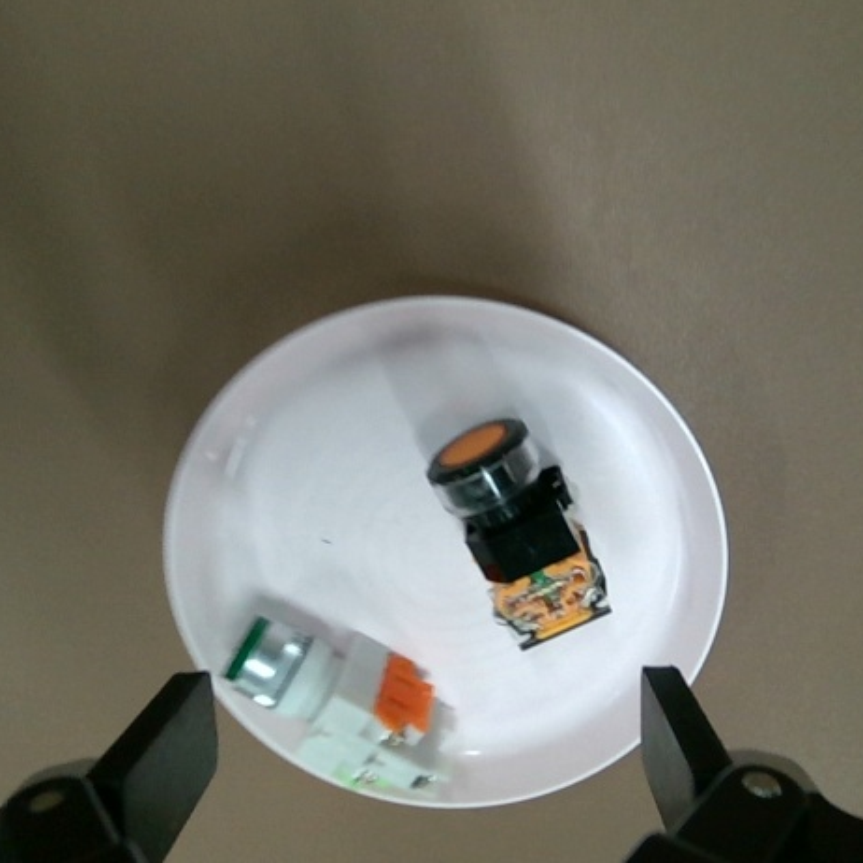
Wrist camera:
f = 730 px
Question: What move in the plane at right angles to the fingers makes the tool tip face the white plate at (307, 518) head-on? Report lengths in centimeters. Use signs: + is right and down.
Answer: (-4.6, -1.5)

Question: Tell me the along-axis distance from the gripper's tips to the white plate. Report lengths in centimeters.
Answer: 8.9

